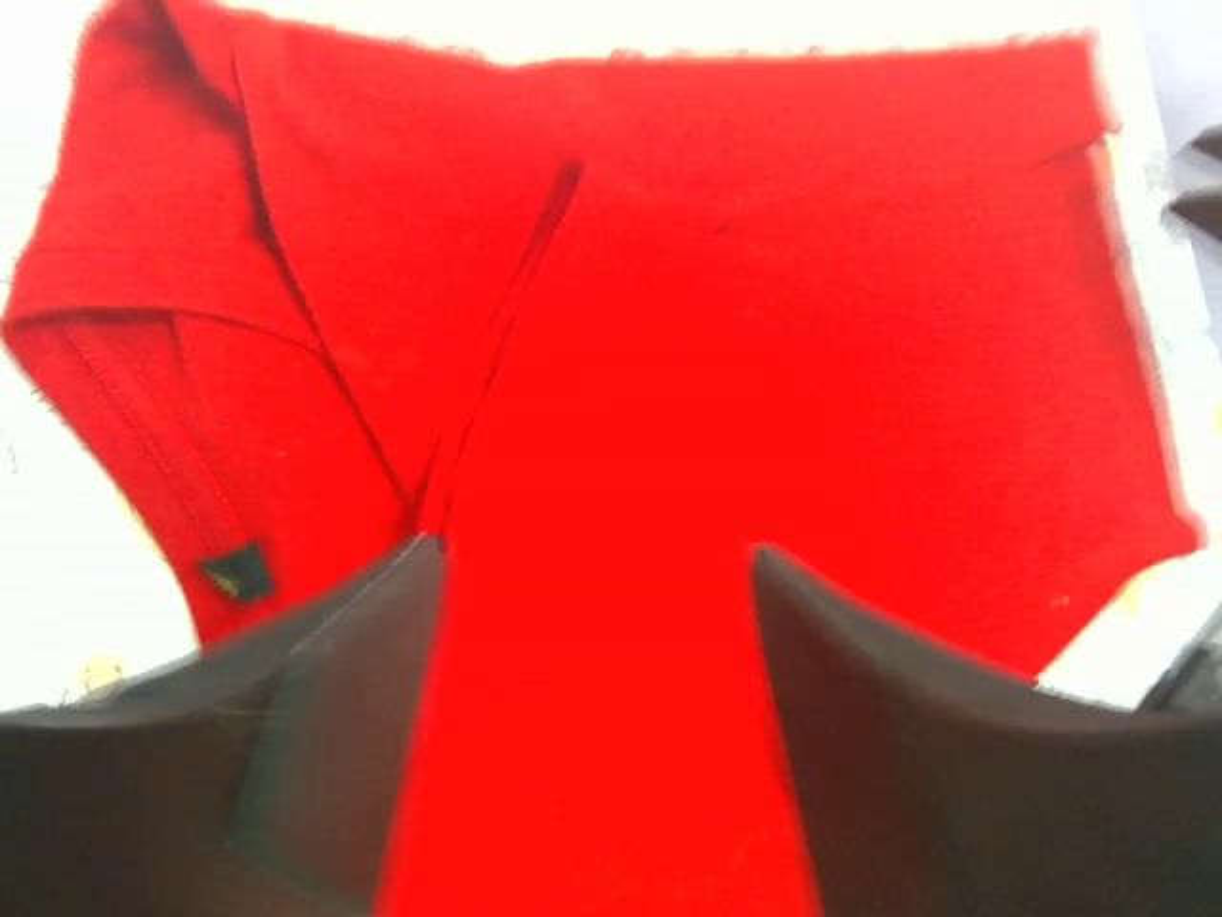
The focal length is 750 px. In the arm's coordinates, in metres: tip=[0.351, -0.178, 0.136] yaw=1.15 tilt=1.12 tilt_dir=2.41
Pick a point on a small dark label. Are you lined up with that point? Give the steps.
Small dark label: at (239, 574)
Where the gripper would land if it went straight down: (410, 564)
Gap right in the image ≈ -0.050 m
Gap up in the image ≈ -0.004 m
Image right, in the arm's axes = (cos(yaw), sin(yaw)) = (cos(1.15), sin(1.15)) = (0.408, 0.913)
Image up, in the arm's axes = (-sin(yaw), cos(yaw)) = (-0.913, 0.408)
Move = gap right × image right + gap up × image up = -0.050 × (0.408, 0.913) + (-0.004) × (-0.913, 0.408) = (-0.017, -0.047) m
New position = tip + move = (0.351, -0.178) + (-0.017, -0.047) = (0.334, -0.225) m
Length of the move = √((-0.017)² + (-0.047)²) = 0.050 m
Lined up (within 0.02 m)? 0.050 ≥ 0.02, so no
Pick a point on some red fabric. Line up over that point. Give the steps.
Red fabric: at (621, 323)
Where the gripper would land if it went straight down: (410, 564)
Gap right in the image ≈ 0.079 m
Gap up in the image ≈ 0.093 m
Image right, in the arm's axes = (cos(yaw), sin(yaw)) = (cos(1.15), sin(1.15)) = (0.408, 0.913)
Image up, in the arm's axes = (-sin(yaw), cos(yaw)) = (-0.913, 0.408)
Move = gap right × image right + gap up × image up = 0.079 × (0.408, 0.913) + 0.093 × (-0.913, 0.408) = (-0.053, 0.110) m
New position = tip + move = (0.351, -0.178) + (-0.053, 0.110) = (0.298, -0.068) m
Length of the move = √((-0.053)² + 0.110²) = 0.122 m
Lined up already (within 0.02 m)? 0.122 ≥ 0.02, so no
